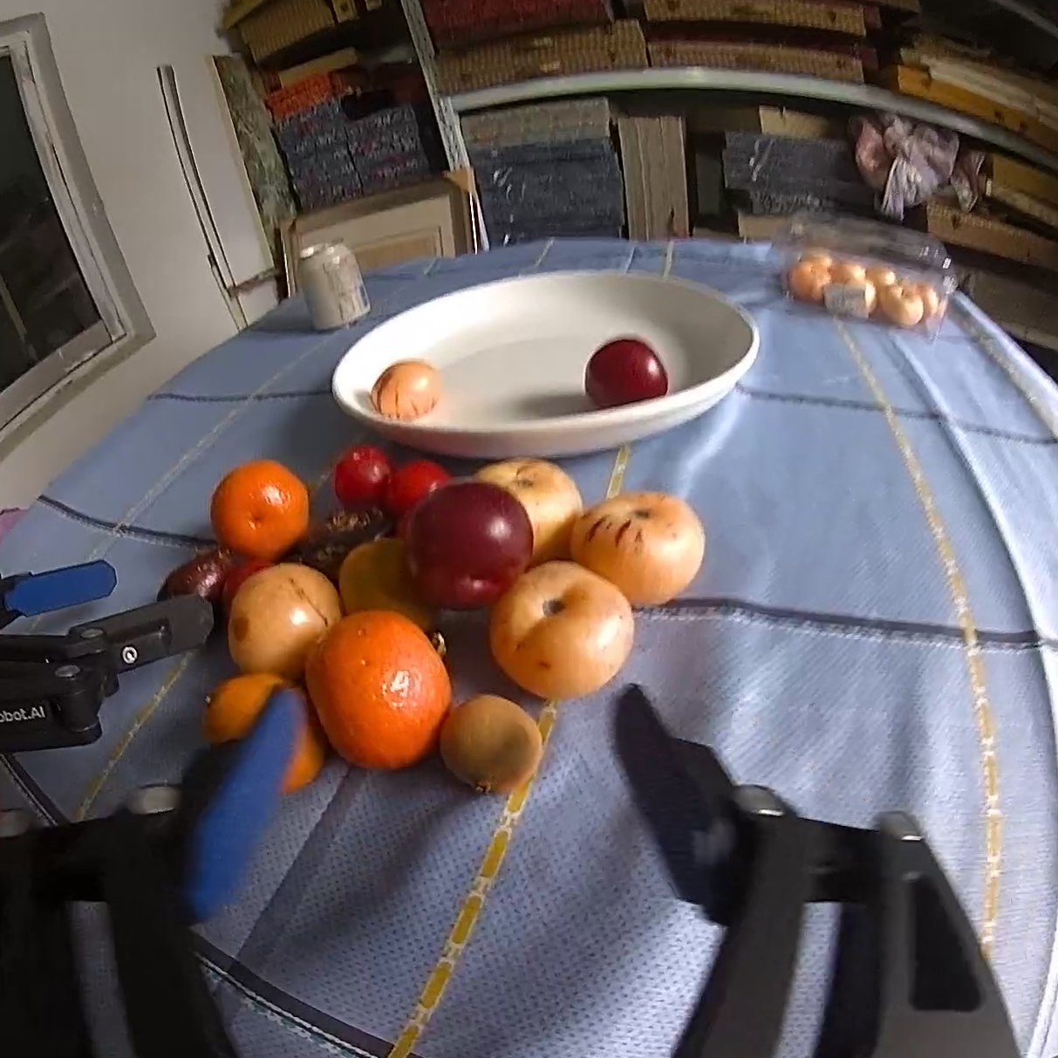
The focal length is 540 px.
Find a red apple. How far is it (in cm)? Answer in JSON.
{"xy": [468, 536], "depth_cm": 15.2}
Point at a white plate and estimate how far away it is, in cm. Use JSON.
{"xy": [512, 347], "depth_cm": 36.0}
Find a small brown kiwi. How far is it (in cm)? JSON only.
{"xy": [493, 745], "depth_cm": 13.5}
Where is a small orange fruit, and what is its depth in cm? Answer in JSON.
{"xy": [260, 508], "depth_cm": 22.4}
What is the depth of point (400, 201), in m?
1.233
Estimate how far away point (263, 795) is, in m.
0.089
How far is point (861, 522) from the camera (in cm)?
18.1
